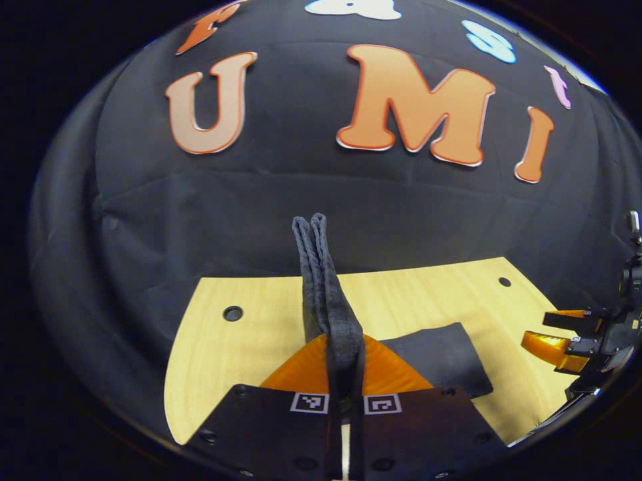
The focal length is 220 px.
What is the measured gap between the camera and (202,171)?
301 millimetres

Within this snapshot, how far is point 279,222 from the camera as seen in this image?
1.261 ft

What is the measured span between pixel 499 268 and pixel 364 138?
22.35 inches

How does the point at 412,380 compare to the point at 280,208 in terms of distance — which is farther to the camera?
the point at 280,208

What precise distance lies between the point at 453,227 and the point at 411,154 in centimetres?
23.5

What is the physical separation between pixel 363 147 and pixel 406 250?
0.918ft

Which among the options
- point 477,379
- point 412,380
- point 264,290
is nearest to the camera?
point 412,380

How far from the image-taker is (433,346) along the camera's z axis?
0.923 ft

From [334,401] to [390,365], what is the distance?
45 mm

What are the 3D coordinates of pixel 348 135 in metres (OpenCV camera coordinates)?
(0.039, -0.186, 0.293)

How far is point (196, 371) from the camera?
0.778 ft

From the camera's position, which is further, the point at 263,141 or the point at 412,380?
the point at 263,141

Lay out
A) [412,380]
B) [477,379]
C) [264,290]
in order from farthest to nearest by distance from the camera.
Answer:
[264,290], [477,379], [412,380]

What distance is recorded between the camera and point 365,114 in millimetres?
271

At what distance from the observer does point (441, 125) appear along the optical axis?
0.280 meters

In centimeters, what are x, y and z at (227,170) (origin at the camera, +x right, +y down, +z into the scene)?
(-15.4, -12.7, 30.8)

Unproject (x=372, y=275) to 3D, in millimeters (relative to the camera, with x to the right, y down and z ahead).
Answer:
(118, 93, 482)

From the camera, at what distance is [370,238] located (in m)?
0.428

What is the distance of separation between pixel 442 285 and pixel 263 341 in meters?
0.408

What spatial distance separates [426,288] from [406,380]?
41.3cm

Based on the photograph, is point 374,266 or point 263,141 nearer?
point 263,141

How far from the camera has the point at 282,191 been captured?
1.130 ft

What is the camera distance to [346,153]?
31.2 centimetres
